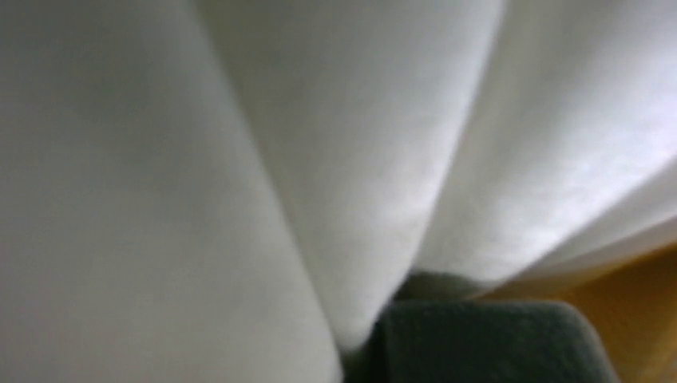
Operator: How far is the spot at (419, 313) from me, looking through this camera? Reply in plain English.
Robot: Approximately 33mm.
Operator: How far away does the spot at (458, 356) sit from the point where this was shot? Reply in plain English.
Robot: It's 30mm away.
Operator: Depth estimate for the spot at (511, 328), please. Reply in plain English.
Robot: It's roughly 32mm from the lens.
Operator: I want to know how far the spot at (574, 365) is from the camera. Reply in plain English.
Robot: 30mm or so.
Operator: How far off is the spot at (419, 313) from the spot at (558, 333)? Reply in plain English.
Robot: I get 13mm.
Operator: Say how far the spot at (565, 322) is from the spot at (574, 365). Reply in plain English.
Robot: ~4mm
